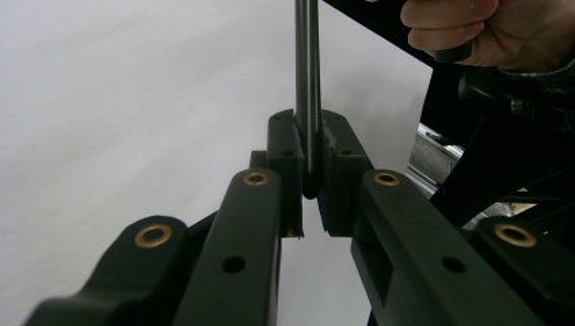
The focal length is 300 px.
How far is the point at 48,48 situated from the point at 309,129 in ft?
0.759

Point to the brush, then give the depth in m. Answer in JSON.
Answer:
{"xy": [307, 88], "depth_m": 0.105}

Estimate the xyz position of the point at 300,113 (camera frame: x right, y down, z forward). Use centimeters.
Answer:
(0.5, -1.8, 10.7)

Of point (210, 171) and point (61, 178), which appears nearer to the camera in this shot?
point (61, 178)

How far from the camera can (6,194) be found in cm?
15.2

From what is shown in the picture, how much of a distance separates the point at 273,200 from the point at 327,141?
35 mm

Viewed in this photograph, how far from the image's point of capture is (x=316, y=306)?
0.580 ft

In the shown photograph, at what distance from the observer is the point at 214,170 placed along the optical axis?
20.9 cm

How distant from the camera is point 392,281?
0.064m

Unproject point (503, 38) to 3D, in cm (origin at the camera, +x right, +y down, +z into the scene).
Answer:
(15.6, -9.0, 21.1)

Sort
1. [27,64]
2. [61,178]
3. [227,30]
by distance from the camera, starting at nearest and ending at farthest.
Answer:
[61,178], [27,64], [227,30]

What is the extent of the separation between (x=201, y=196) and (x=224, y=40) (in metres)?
0.193

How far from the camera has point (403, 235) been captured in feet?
0.200

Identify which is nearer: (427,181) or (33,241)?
(33,241)

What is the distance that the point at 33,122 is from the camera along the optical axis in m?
0.180

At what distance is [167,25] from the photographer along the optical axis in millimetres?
291

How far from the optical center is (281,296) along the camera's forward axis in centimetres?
17.2

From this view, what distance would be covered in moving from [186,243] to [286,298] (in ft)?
0.422
